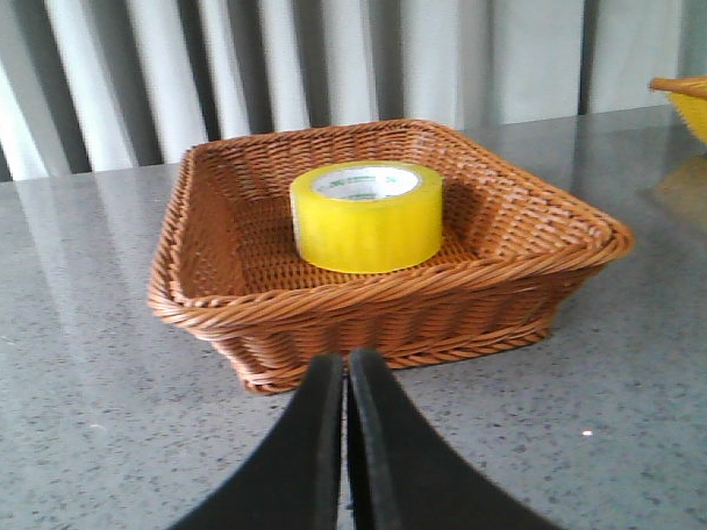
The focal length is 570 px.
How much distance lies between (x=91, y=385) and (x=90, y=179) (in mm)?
436

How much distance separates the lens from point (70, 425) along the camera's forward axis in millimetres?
300

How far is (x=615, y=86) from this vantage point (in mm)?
783

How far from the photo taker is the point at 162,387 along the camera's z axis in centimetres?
32.0

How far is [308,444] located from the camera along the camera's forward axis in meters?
0.080

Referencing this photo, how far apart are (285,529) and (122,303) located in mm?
380

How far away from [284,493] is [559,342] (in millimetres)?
287

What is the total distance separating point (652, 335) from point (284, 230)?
0.282 metres

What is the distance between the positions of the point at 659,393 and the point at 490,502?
25.9 cm

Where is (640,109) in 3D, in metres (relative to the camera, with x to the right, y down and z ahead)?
(0.404, -0.219, 0.799)

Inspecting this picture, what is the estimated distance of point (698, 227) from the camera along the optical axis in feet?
1.448

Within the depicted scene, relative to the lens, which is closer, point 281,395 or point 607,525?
point 607,525

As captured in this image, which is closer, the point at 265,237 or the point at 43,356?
the point at 43,356

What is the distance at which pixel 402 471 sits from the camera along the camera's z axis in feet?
0.235

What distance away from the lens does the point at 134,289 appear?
0.428 m

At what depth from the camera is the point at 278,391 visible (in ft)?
0.999

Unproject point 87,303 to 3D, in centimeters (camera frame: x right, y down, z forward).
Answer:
(-19.0, 2.8, 41.3)

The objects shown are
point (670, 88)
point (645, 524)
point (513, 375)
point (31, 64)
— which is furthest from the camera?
point (31, 64)

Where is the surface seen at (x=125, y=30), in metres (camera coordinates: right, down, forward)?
(-0.280, -0.287, 0.696)

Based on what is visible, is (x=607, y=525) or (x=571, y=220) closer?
(x=607, y=525)

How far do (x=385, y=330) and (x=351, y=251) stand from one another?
109 mm

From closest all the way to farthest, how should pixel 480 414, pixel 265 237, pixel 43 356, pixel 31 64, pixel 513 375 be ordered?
pixel 480 414 < pixel 513 375 < pixel 43 356 < pixel 265 237 < pixel 31 64

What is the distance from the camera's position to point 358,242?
384 millimetres
